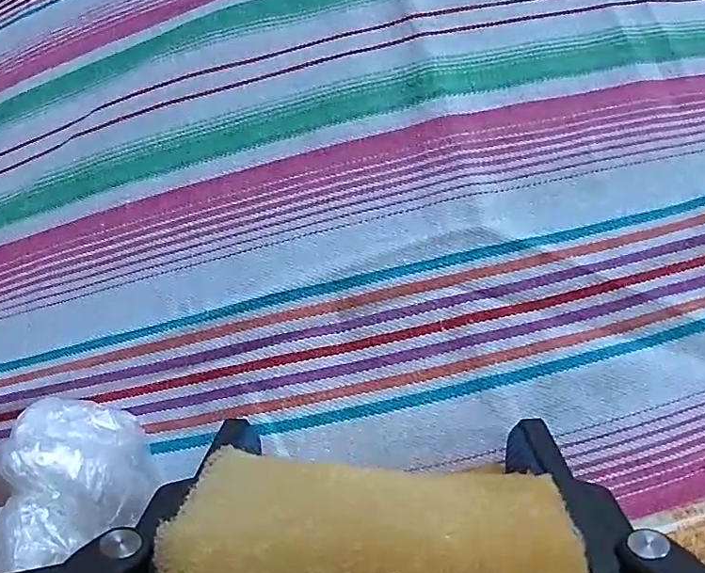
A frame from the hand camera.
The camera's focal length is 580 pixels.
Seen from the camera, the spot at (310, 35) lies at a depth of 6.5 inches.
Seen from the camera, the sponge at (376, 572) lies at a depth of 2.8 inches.
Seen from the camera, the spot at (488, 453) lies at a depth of 4.8 inches.
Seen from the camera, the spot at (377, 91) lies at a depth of 6.1 inches.
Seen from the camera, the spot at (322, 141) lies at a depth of 6.0 inches.
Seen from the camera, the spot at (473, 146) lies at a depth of 5.7 inches.
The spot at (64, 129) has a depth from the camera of 6.8 inches.
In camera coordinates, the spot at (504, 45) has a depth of 6.0 inches.
